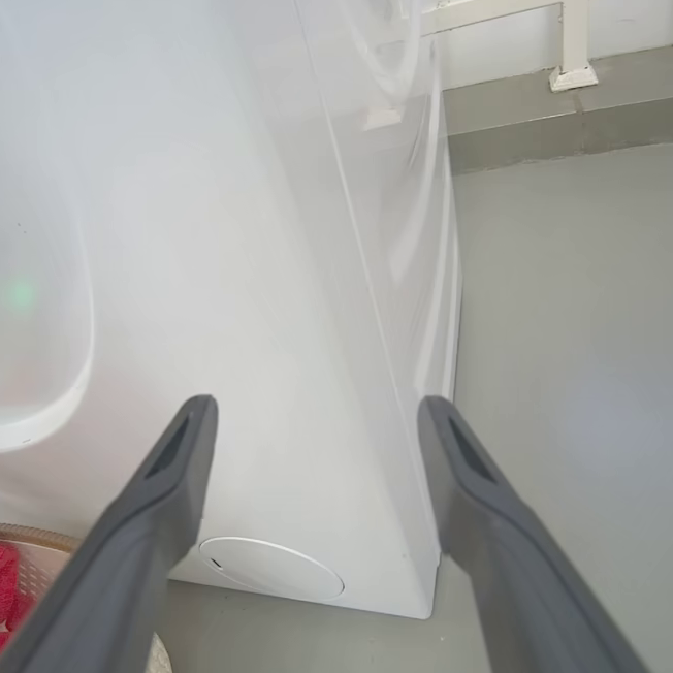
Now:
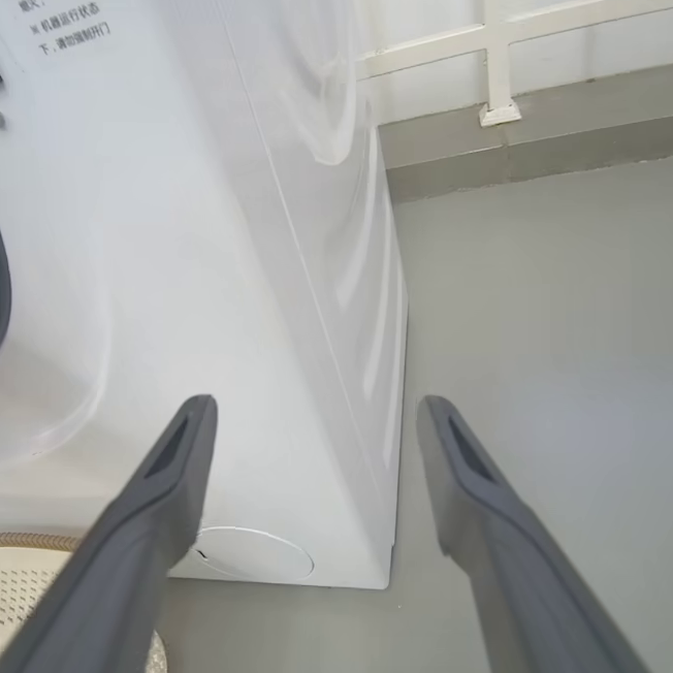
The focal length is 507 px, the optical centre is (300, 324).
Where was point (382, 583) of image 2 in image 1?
[424, 612]
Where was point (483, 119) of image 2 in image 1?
[554, 83]
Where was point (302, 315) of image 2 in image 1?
[346, 284]
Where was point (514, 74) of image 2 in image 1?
[592, 34]
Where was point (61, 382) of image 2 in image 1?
[47, 359]
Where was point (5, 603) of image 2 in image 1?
hidden
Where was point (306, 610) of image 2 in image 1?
[332, 633]
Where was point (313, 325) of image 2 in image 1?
[359, 300]
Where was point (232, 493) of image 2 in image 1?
[250, 503]
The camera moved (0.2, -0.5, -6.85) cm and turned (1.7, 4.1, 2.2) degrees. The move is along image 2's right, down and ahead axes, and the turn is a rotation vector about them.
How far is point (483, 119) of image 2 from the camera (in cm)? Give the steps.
Same point in image 1: (554, 83)
Lens distortion: small
With the camera's turn undone = (554, 83) rotated by (-1.7, -4.1, -2.2) degrees = (498, 100)
Disparity in y = 100 - 119 = -19 px
Pixels from centre = 100 - 324 = -224 px
Depth = (focal length * move down - pixels from centre * move ahead) / disparity = (507 * (-0.5) - (-224) * (-6.85)) / (-19) = (-253.5 - 1534.4) / (-19) = -1787.9 / (-19) = 94.1 cm
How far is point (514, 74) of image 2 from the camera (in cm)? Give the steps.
Same point in image 1: (592, 34)
Lens distortion: too large to triangulate
Depth ≈ 93.2 cm
